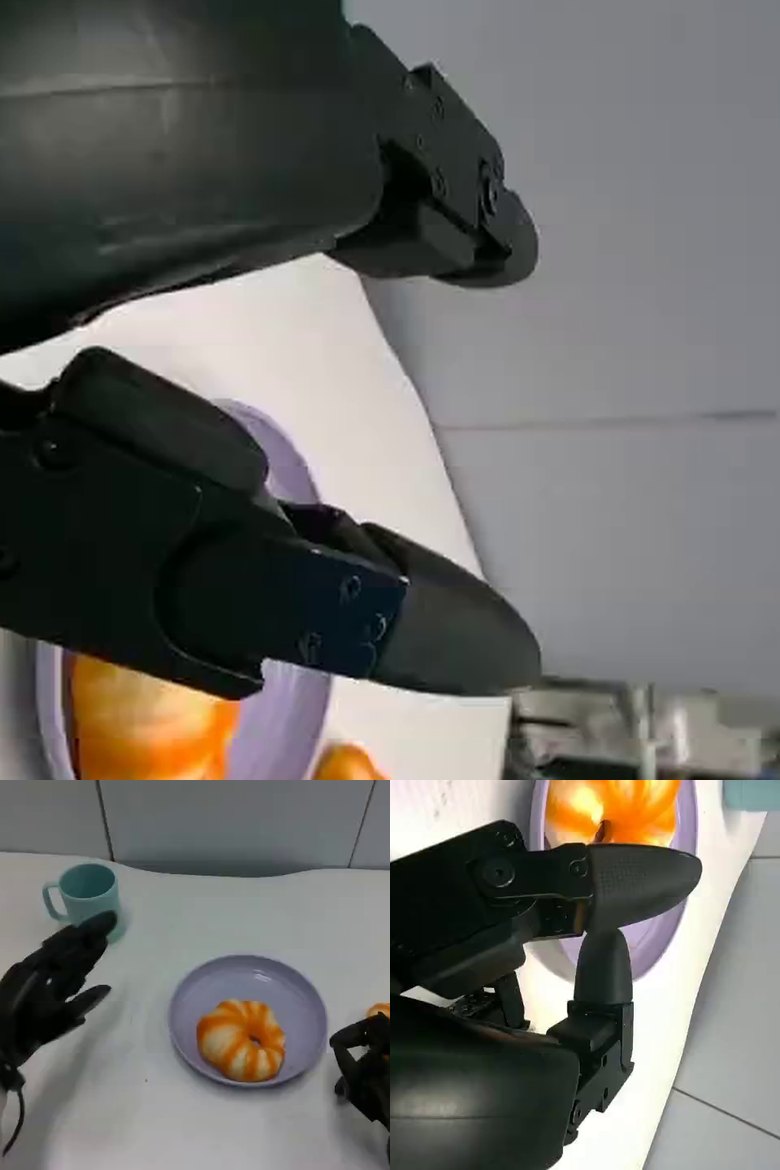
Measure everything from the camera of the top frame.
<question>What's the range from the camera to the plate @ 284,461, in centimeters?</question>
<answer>Roughly 36.8 centimeters from the viewpoint.</answer>
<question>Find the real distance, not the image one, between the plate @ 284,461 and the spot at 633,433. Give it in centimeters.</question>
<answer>About 30.5 centimeters apart.</answer>
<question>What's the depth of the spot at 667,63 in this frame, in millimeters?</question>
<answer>Maybe 403 millimeters.</answer>
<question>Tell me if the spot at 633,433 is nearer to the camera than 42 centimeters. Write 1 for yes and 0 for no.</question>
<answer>0</answer>
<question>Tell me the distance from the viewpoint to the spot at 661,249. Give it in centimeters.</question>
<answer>Approximately 46.8 centimeters.</answer>
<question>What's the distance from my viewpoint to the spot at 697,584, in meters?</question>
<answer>The spot at 697,584 sits about 0.631 meters away.</answer>
